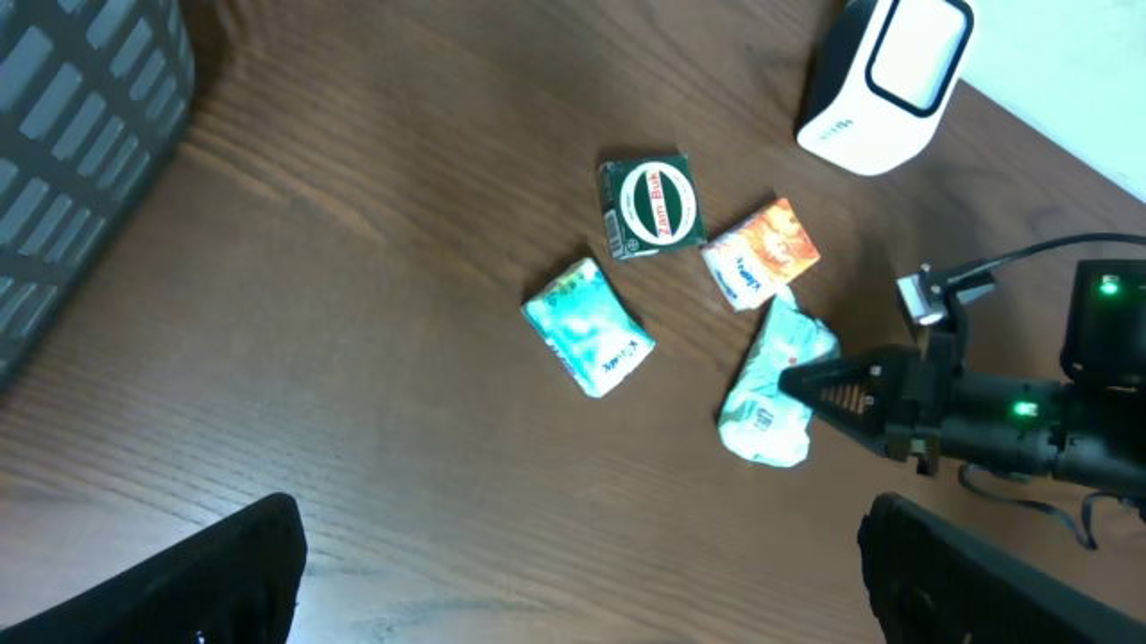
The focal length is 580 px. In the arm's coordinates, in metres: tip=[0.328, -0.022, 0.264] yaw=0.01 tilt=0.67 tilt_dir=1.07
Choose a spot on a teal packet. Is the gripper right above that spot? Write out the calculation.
Teal packet: pixel (582, 322)
Spot straight below the gripper: (410, 426)
Error right in the picture ≈ 0.097 m
Error up in the picture ≈ 0.064 m
Picture right, in the arm's axes = (cos(yaw), sin(yaw)) = (cos(0.01), sin(0.01)) = (1.000, 0.010)
Picture up, in the arm's axes = (-sin(yaw), cos(yaw)) = (-0.010, 1.000)
Move = error right * picture right + error up * picture up = 0.097 * (1.000, 0.010) + 0.064 * (-0.010, 1.000) = (0.096, 0.065) m
New position = tip + move = (0.328, -0.022) + (0.096, 0.065) = (0.424, 0.043) m
Length of the move = sqrt(0.096^2 + 0.065^2) = 0.116 m
Lined up (within 0.02 m)? 0.116 >= 0.02, so no
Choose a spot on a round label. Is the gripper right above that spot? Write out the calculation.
Round label: pixel (658, 195)
Spot straight below the gripper: (410, 426)
Error right in the picture ≈ 0.152 m
Error up in the picture ≈ 0.153 m
Picture right, in the arm's axes = (cos(yaw), sin(yaw)) = (cos(0.01), sin(0.01)) = (1.000, 0.010)
Picture up, in the arm's axes = (-sin(yaw), cos(yaw)) = (-0.010, 1.000)
Move = error right * picture right + error up * picture up = 0.152 * (1.000, 0.010) + 0.153 * (-0.010, 1.000) = (0.150, 0.155) m
New position = tip + move = (0.328, -0.022) + (0.150, 0.155) = (0.478, 0.133) m
Length of the move = sqrt(0.150^2 + 0.155^2) = 0.216 m
Lined up (within 0.02 m)? 0.216 >= 0.02, so no
